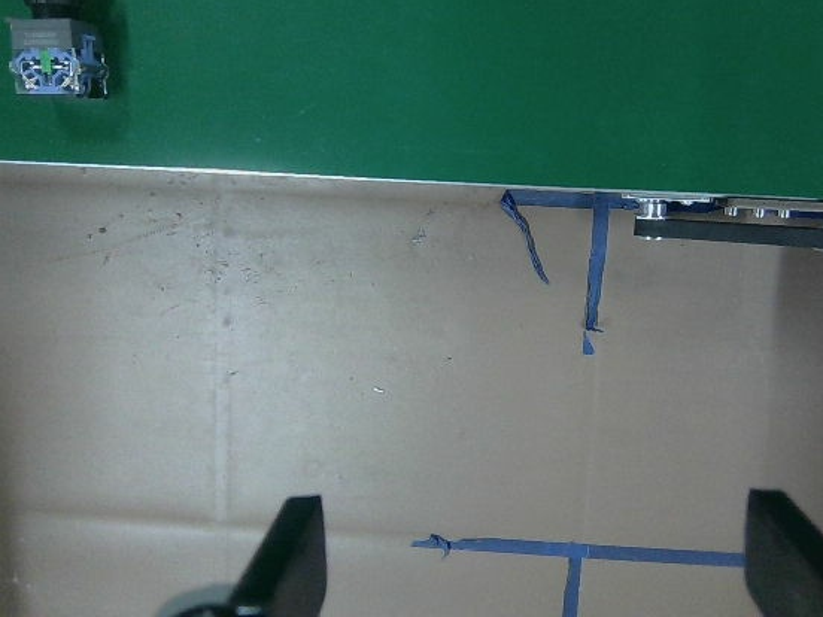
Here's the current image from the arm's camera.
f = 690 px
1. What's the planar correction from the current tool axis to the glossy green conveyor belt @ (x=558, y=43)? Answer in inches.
In the tool frame, pointing the fingers straight at the glossy green conveyor belt @ (x=558, y=43) calls for a shift of 1.1 in to the right and 5.9 in up.
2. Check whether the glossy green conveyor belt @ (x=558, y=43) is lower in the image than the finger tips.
No.
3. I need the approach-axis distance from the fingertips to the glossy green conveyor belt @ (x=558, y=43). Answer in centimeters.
Roughly 22.9 cm.
